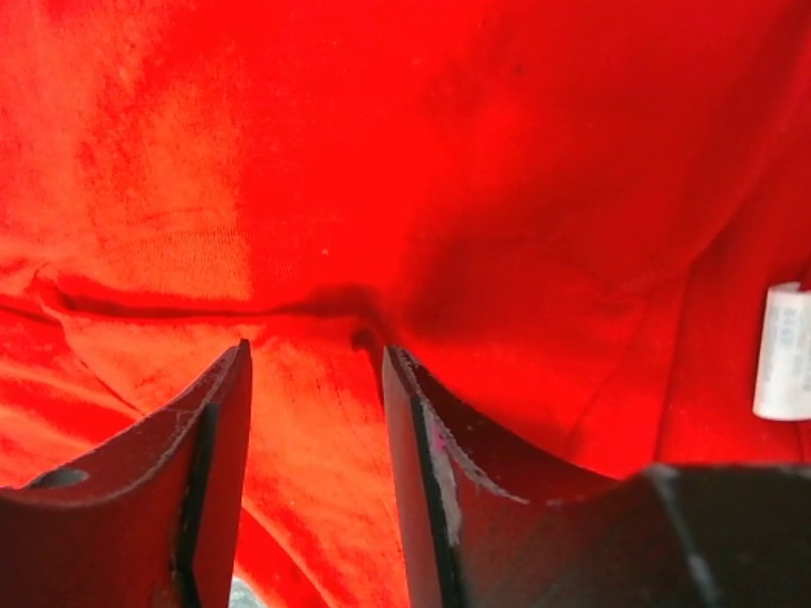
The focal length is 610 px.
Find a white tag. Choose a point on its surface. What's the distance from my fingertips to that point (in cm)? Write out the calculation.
Where the fingertips would meet: pixel (317, 361), depth ≈ 14.9 cm
White tag: pixel (790, 361), depth ≈ 11.5 cm
Forward = object depth - fingertip depth = 11.5 - 14.9 = -3.4 cm
Right of the fingertips ≈ 9.1 cm
Down from the fingertips ≈ -0.5 cm
Distance = √(forward² + right² + down²) = √((-3.4)² + 9.1² + (-0.5)²) = 9.7 cm
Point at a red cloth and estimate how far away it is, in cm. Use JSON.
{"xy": [508, 140], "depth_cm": 12.4}
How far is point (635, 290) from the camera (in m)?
0.129
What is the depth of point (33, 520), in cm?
4.3
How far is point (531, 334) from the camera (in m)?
0.143
